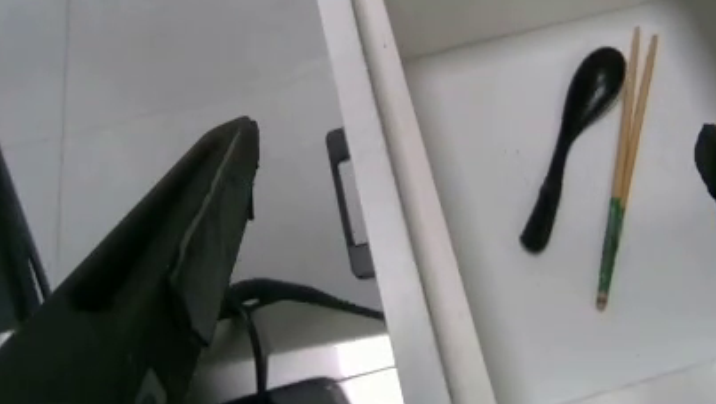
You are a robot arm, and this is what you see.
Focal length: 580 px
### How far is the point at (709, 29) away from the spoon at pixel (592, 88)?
128 mm

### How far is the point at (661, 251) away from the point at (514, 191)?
116 mm

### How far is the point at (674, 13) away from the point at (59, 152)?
953 mm

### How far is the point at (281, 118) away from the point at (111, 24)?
425 mm

